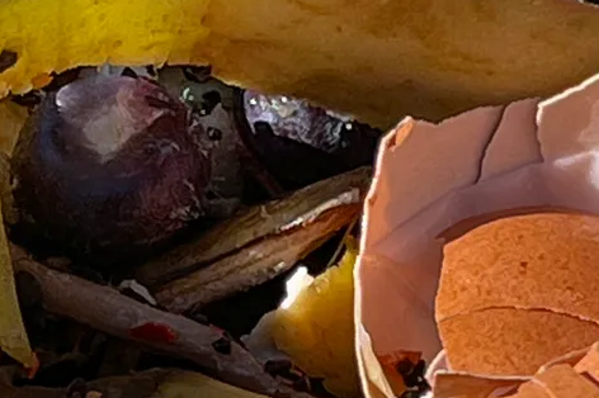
Query: Depth of the brown twig at x=156, y=330 from the viewer?
A) 1020 mm B) 257 mm C) 2032 mm D) 512 mm
Result: B
Query: Between the brown twig at x=156, y=330 and the dark purple grape at x=108, y=166, how far is it in millimeters?
Result: 18 mm
Query: i need the depth for the dark purple grape at x=108, y=166
A) 58 mm B) 255 mm C) 122 mm
Result: B
